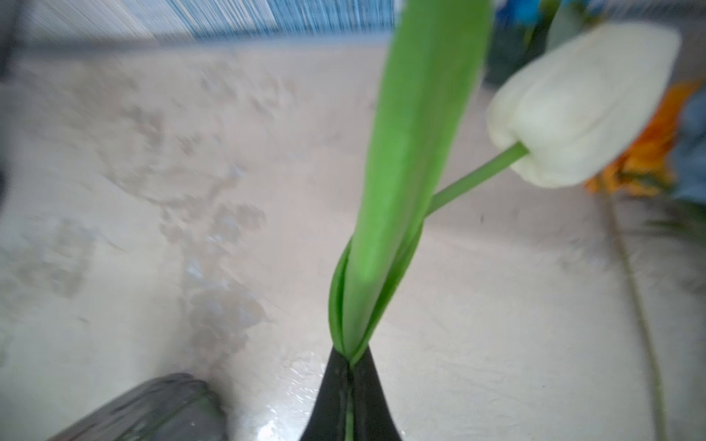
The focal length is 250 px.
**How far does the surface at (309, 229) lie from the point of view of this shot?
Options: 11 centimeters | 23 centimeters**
23 centimeters

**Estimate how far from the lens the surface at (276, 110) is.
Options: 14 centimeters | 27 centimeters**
27 centimeters

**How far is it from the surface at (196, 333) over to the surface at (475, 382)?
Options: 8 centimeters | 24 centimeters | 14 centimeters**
24 centimeters

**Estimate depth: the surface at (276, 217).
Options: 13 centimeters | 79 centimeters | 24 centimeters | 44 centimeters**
24 centimeters

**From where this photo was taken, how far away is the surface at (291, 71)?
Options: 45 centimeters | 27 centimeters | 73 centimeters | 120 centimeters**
27 centimeters

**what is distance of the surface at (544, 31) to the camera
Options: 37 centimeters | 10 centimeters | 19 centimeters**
19 centimeters

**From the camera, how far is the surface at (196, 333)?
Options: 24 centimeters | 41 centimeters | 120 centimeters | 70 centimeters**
24 centimeters

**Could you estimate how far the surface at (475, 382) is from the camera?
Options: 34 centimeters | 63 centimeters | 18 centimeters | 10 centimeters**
18 centimeters

